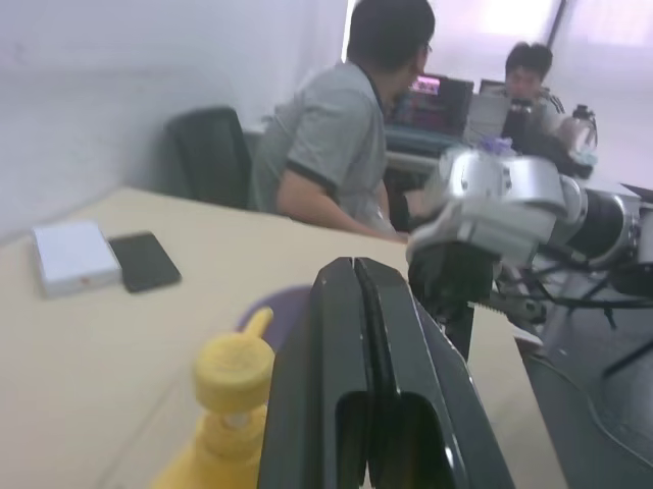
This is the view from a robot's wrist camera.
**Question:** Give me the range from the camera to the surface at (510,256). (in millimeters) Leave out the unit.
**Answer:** 214

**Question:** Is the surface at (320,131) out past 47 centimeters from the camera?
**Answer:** yes

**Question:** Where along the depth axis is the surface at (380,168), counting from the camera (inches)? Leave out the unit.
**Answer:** 37.4

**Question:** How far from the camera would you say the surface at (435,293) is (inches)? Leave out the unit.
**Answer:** 9.5

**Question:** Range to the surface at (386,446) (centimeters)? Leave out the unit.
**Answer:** 6.3

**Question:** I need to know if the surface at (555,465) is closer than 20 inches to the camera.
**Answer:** yes

